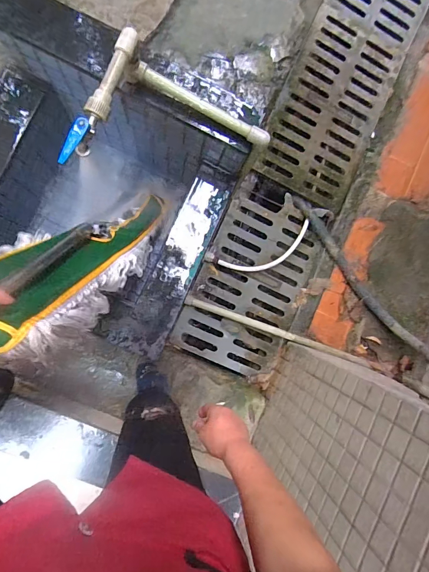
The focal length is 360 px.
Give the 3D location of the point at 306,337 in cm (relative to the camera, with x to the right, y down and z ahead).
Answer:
(33.8, 18.8, 131.5)

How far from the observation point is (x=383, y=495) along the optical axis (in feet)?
2.046

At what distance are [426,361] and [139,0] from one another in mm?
1540

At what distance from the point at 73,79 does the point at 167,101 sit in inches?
9.24

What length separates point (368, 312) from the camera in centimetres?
131.5

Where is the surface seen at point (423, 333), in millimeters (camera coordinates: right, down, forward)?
(743, 168, 1265)

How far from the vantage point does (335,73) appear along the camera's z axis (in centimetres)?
133.7

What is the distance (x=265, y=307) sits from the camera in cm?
134.9

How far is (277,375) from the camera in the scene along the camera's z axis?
4.158ft

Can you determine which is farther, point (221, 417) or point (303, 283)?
point (303, 283)

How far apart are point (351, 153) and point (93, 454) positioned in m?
1.342

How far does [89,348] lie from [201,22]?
3.786ft

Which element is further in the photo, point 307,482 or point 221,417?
point 307,482

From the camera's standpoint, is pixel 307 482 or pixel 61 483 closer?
pixel 307 482

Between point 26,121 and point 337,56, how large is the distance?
112.6cm

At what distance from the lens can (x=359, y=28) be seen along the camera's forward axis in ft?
4.332

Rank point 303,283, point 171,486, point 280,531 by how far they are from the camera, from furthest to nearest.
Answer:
point 303,283 > point 171,486 > point 280,531

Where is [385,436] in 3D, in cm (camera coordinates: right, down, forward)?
(32.6, 28.8, 68.2)

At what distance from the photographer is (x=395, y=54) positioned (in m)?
1.372

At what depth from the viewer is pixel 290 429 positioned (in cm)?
103.6

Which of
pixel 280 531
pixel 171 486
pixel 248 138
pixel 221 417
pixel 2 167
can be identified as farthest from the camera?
pixel 2 167

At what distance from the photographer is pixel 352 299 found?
1319mm

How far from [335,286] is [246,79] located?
2.644ft
